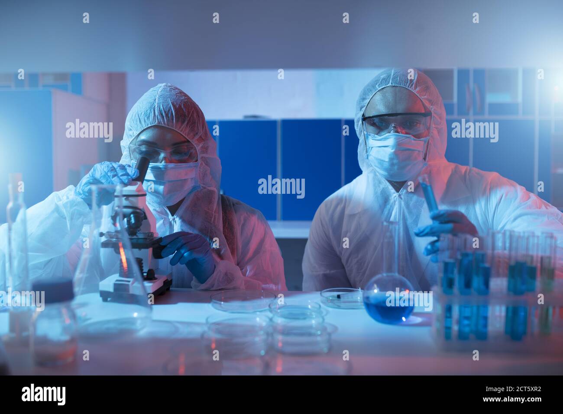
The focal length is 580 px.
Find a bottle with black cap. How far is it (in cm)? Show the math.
Pixel: (53, 323)
Opposite edges: (52, 364), (54, 277)
Size in the image = sqrt((54 - 52)^2 + (364 - 277)^2) = 87 px
Physical size ≈ 11.5 cm
Depth = focal length * physical size / size in the image = 580 * 11.5 / 87 = 76.7 cm
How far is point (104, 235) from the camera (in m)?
0.91
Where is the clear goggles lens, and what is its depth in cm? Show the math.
Pixel: (399, 123)
Opposite edges: (364, 124), (430, 123)
Size in the image = sqrt((430 - 364)^2 + (124 - 123)^2) = 66 px
Physical size ≈ 17.0 cm
Depth = focal length * physical size / size in the image = 580 * 17.0 / 66 = 149.4 cm
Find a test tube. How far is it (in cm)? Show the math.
Pixel: (517, 284)
Opposite edges: (516, 340), (518, 232)
Size in the image = sqrt((518 - 516)^2 + (340 - 232)^2) = 108 px
Physical size ≈ 15.1 cm
Depth = focal length * physical size / size in the image = 580 * 15.1 / 108 = 81.1 cm
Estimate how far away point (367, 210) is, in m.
1.55
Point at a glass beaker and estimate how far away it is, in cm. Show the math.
Pixel: (110, 272)
Opposite edges: (105, 185), (112, 334)
Size in the image = sqrt((112 - 105)^2 + (334 - 185)^2) = 149 px
Physical size ≈ 23.1 cm
Depth = focal length * physical size / size in the image = 580 * 23.1 / 149 = 89.9 cm
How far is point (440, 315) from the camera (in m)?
0.81
